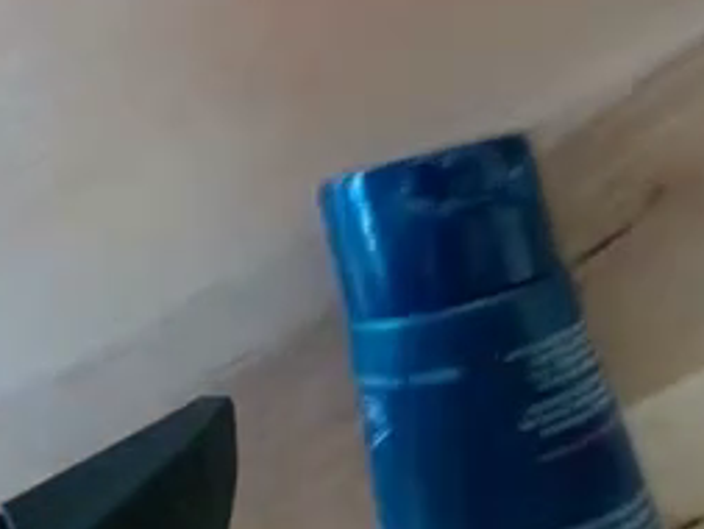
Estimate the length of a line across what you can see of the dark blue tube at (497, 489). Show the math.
Actual span ≈ 3.5 cm
Edges: (375, 519), (635, 457)
Span in the image = sqrt((635 - 375)^2 + (519 - 457)^2) = 267 px
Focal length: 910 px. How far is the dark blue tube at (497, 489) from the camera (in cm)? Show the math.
Depth = focal length * actual span / span in the image = 910 * 3.5 / 267 = 11.9 cm
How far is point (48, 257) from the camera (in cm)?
13.5
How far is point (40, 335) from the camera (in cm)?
13.4
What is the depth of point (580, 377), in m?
0.115
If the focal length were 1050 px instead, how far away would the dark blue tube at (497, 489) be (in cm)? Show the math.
Depth = focal length * actual span / span in the image = 1050 * 3.5 / 267 = 13.8 cm
